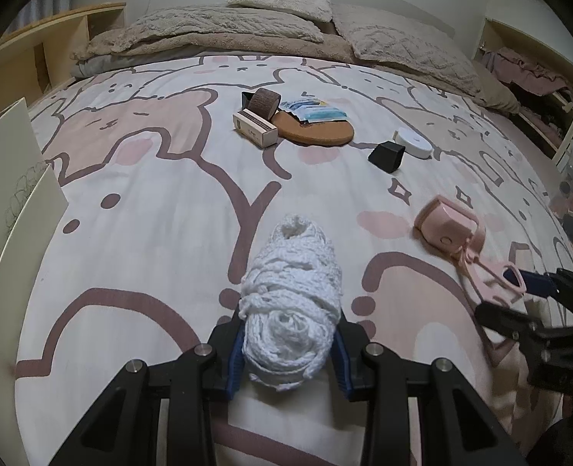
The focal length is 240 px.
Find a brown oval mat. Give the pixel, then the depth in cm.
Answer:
[320,130], 23.9 cm

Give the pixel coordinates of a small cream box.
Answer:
[254, 128]

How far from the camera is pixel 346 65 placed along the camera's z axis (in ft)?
1.764

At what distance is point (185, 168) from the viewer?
19.5 centimetres

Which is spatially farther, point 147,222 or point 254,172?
point 254,172

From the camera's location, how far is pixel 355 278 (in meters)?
0.137

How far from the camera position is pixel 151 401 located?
55 millimetres

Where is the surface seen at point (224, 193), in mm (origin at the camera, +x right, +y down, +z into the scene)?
(-48, -31, 176)

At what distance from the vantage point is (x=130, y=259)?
0.424 feet

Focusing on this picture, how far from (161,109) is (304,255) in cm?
33.4

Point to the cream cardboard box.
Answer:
(9, 197)

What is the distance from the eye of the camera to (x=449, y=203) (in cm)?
14.0

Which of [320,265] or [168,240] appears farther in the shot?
[168,240]

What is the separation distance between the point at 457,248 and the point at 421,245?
0.030 m

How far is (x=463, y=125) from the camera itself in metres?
0.411

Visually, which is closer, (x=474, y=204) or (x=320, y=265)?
(x=320, y=265)

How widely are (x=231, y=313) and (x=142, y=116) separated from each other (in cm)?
32.0

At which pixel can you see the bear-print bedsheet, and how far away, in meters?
[174,182], 0.182 meters

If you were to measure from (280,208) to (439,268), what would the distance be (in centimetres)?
12.7

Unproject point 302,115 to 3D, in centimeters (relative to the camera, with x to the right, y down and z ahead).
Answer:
(1.9, -13.8, 25.2)

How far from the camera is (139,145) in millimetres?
221

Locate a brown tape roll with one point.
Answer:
(264, 103)

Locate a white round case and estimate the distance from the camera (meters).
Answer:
(414, 143), 0.249 meters
